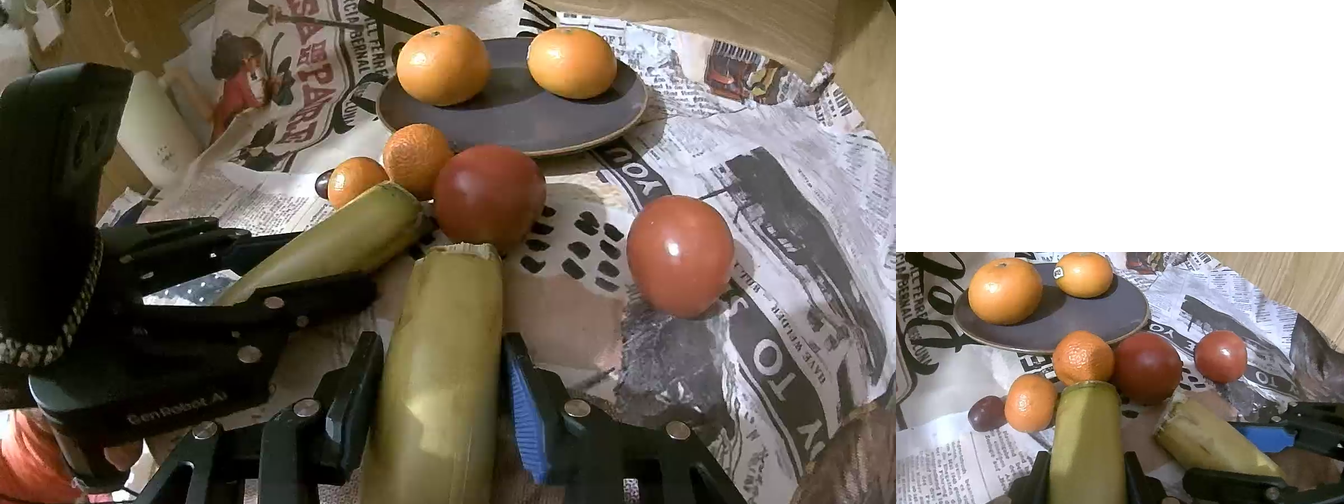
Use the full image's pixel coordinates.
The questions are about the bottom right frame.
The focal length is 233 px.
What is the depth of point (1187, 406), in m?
0.119
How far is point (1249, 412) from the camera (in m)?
0.156
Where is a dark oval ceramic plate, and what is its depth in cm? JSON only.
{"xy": [1087, 317], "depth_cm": 21.4}
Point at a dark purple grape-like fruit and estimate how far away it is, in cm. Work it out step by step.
Pixel: (987, 412)
Edge pixels: (984, 397), (989, 431)
Apparent span = sqrt((989 - 984)^2 + (431 - 397)^2) = 34 px
Actual span: about 2.0 cm
Distance = focal length * actual span / apparent span = 233 * 2.0 / 34 = 13.7 cm
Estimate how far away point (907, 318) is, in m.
0.190
